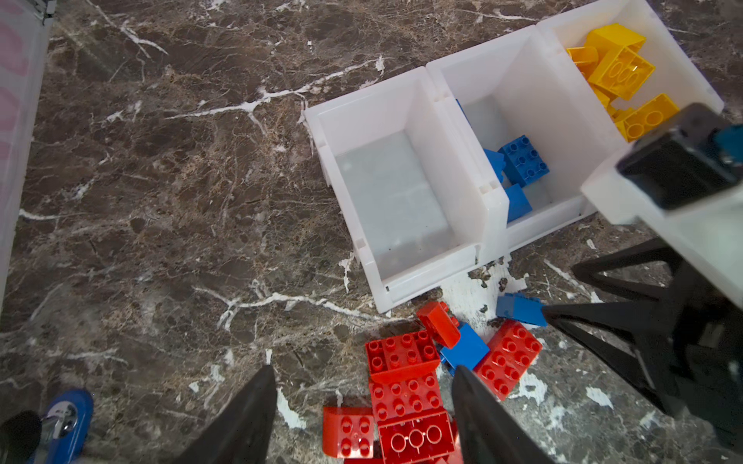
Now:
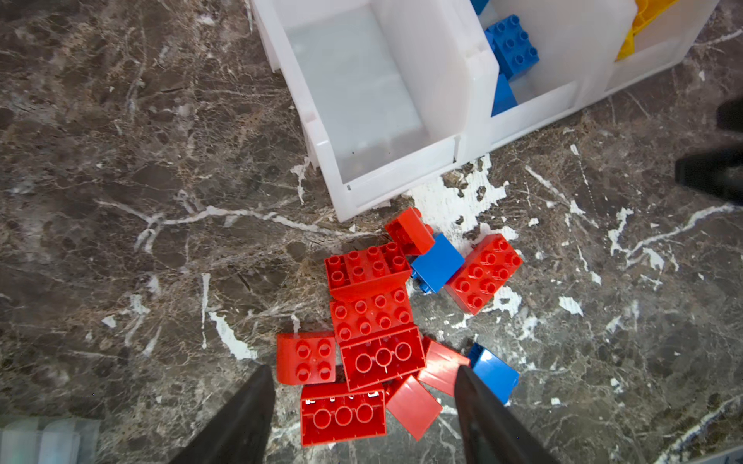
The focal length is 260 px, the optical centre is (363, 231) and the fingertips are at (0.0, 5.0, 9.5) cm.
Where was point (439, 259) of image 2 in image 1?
[465, 350]
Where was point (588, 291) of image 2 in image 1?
[617, 383]
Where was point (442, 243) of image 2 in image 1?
[467, 333]
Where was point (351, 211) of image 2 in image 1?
[389, 305]
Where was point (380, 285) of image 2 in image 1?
[413, 371]
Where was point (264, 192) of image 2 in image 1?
[317, 282]
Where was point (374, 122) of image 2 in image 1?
[407, 223]
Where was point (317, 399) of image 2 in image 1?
out of view
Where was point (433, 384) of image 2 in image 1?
out of view
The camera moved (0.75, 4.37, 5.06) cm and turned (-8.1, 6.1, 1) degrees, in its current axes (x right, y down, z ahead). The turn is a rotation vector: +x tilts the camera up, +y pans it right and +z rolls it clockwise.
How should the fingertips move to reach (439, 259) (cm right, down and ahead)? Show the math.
In image 1: (465, 350)
Lens distortion: small, but non-square pixels can throw off triangulation
Depth ~ 22.0 cm
Right of the camera ~ 6.5 cm
Down from the camera ~ 2.2 cm
From the fingertips = (right, down, depth) - fingertips = (6.5, 2.2, 22.0) - (0.0, 5.0, 9.5) = (6.5, -2.8, 12.5) cm
Between the fingers? no
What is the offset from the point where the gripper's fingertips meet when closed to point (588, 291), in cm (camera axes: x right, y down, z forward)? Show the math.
In image 1: (617, 383)
Lens distortion: small
With the camera's turn undone = (617, 383) rotated by (8.1, -6.1, -1) degrees = (556, 323)
Parallax in x = 556 - 588 = -32 px
Pixels from centre = 556 - 363 = 193 px
Depth = (focal length * move right - pixels from centre * move ahead) / parallax = (260 * 0.75 - 193 * 5.06) / (-32) = (195 - 976.58) / (-32) = -781.58 / (-32) = 24.4 cm
Right of the camera ~ 21.2 cm
Down from the camera ~ 5.3 cm
From the fingertips = (right, down, depth) - fingertips = (21.2, 5.3, 24.4) - (0.0, 5.0, 9.5) = (21.2, 0.3, 14.9) cm
Between the fingers? no
